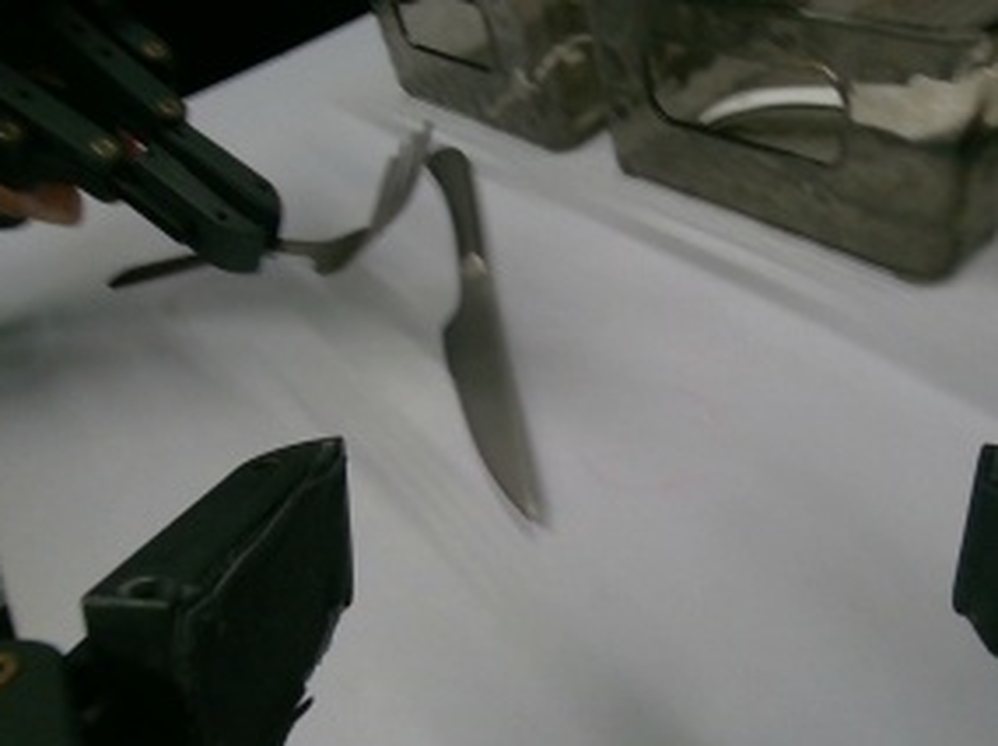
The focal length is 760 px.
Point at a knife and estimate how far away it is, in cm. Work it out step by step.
Location: (477, 358)
Edge pixels: (446, 343), (500, 332)
Apparent span = √((500 − 446)² + (343 − 332)²) = 55 px
Actual span ≈ 2.0 cm
Depth = focal length × actual span / apparent span = 760 × 2.0 / 55 = 27.6 cm
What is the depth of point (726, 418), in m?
0.215
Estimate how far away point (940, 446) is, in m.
0.194
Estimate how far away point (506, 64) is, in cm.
33.2
